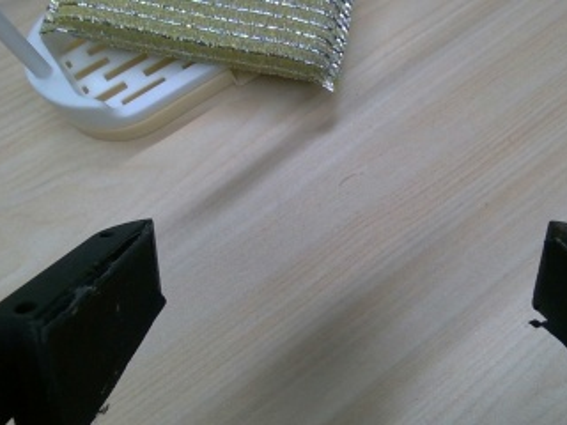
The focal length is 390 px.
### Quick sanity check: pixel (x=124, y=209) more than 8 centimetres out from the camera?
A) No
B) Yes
B

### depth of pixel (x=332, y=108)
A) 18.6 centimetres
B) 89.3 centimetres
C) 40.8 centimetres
A

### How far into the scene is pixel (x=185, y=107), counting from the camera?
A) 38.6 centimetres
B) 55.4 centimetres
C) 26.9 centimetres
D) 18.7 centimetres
D

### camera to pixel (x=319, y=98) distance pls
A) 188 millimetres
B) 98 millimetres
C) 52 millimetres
A

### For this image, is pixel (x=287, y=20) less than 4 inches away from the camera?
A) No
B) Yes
A

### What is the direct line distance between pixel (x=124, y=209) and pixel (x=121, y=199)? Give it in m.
0.006 metres.

